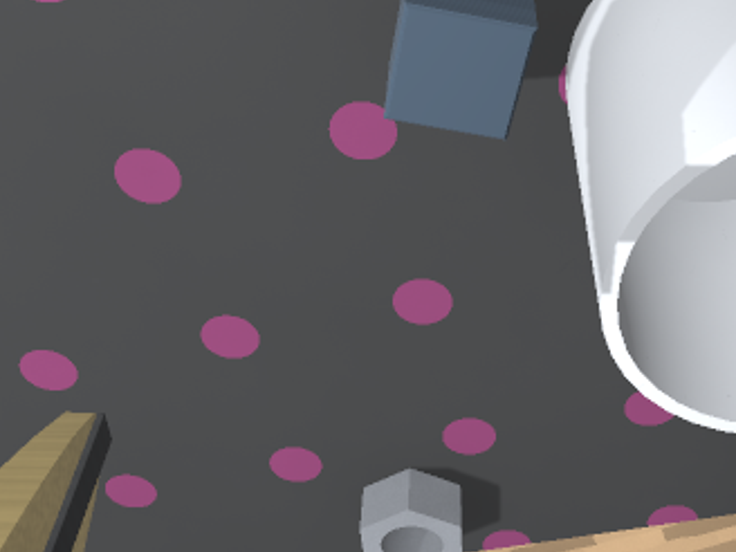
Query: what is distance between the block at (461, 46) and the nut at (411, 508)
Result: 6.5 inches
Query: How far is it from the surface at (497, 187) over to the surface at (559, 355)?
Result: 2.5 inches
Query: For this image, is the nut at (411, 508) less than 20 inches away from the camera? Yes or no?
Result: yes
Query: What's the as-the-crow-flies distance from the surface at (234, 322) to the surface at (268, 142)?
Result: 2.5 inches
